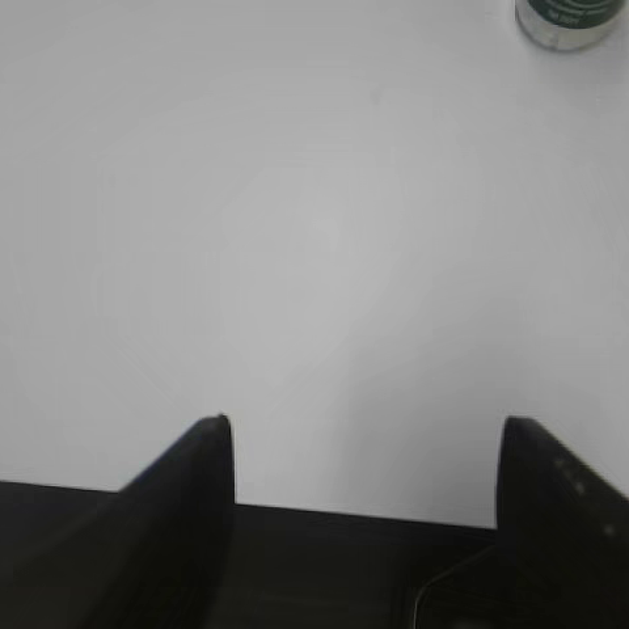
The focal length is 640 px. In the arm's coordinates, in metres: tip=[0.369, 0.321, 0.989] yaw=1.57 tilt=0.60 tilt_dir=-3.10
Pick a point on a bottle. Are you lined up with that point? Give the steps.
Bottle: at (562, 25)
Going straight down, the gripper lands at: (366, 458)
Gap right in the image ≈ 0.106 m
Gap up in the image ≈ 0.231 m
Image right, in the arm's axes = (cos(yaw), sin(yaw)) = (cos(1.57), sin(1.57)) = (0.001, 1.000)
Image up, in the arm's axes = (-sin(yaw), cos(yaw)) = (-1.000, 0.001)
Move = gap right · image right + gap up · image up = 0.106 · (0.001, 1.000) + 0.231 · (-1.000, 0.001) = (-0.231, 0.106) m
Goal = tip + move = (0.369, 0.321) + (-0.231, 0.106) = (0.138, 0.427) m
Length of the move = √((-0.231)² + 0.106²) = 0.254 m
Lined up (within 0.02 m)? 0.254 ≥ 0.02, so no
